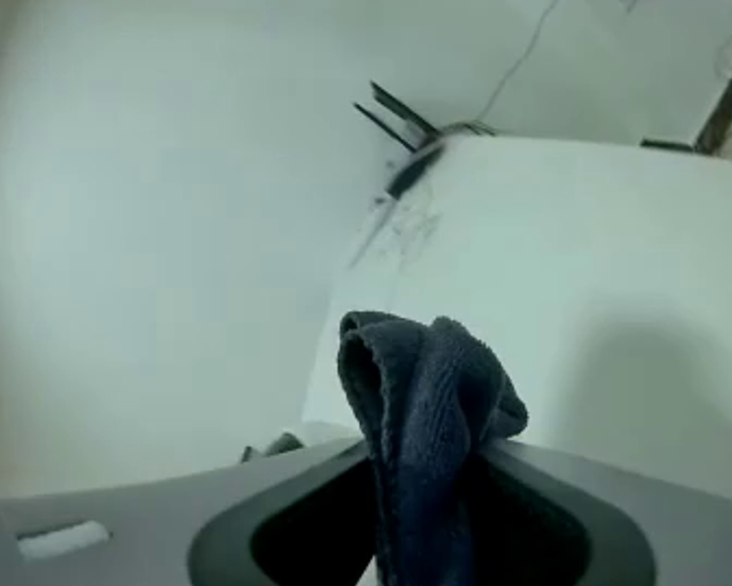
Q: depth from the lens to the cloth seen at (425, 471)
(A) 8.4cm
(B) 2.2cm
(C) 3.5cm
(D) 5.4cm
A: A
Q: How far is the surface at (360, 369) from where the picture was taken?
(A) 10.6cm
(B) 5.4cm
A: A
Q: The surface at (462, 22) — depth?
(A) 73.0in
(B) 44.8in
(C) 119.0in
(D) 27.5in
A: D
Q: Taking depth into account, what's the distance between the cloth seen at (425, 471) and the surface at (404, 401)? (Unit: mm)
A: 21mm
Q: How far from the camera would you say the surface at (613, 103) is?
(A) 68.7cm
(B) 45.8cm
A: A
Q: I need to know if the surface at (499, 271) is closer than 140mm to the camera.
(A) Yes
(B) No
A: B
